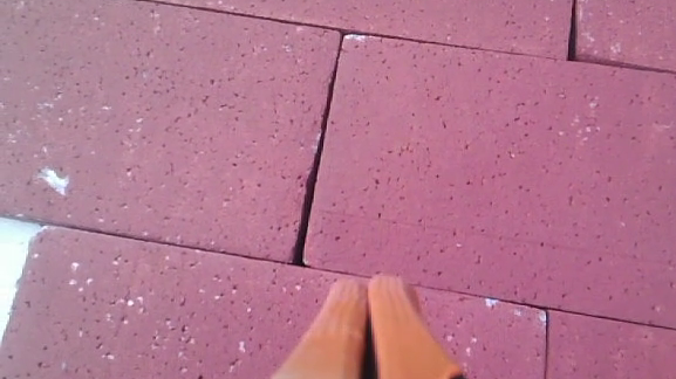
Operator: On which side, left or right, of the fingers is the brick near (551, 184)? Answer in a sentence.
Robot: To center on the brick near (551, 184), the arm must translate right.
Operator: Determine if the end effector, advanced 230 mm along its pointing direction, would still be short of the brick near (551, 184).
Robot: Nope
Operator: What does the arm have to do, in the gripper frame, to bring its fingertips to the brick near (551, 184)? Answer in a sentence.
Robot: In the end effector's frame, the offset from the fingertips to the brick near (551, 184) is 85 mm right, 29 mm down and 148 mm forward.
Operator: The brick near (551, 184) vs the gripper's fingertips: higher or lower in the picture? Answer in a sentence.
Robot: The brick near (551, 184) is higher in the picture.
